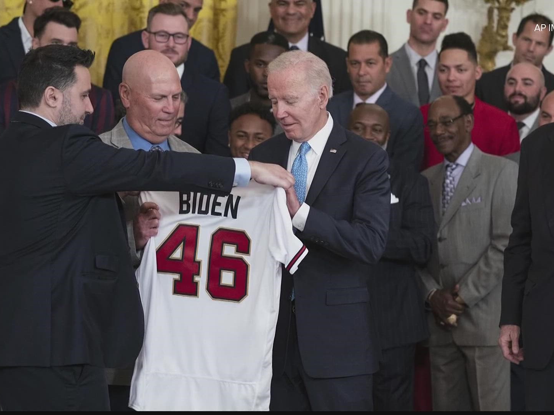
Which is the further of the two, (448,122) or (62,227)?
(448,122)

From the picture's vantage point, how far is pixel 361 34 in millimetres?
11563

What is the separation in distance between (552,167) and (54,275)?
2153 mm

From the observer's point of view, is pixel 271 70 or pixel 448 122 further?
pixel 448 122

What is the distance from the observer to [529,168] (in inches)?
299

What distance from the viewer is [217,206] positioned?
7.21 m

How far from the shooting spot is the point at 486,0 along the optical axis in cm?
1547

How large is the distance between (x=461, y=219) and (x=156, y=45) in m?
2.05

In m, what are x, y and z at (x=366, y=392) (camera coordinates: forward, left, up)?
(7.14, -0.34, -0.70)

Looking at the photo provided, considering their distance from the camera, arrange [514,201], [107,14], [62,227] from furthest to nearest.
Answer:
[107,14], [514,201], [62,227]

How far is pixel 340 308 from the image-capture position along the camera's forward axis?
704cm

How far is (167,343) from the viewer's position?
7262 millimetres

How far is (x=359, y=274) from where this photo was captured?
722cm

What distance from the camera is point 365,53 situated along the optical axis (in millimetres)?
11282

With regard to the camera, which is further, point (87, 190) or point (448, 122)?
point (448, 122)

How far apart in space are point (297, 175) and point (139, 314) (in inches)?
36.3

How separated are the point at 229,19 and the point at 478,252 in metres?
4.57

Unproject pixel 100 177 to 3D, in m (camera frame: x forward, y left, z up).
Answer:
(6.31, 0.58, 0.10)

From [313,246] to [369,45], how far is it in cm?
438

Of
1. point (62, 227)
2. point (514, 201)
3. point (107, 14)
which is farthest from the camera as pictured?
point (107, 14)

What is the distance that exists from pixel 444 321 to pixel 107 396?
370 centimetres

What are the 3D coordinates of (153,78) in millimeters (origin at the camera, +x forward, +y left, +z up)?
(7580, 492, 513)

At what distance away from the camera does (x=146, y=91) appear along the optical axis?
24.9ft
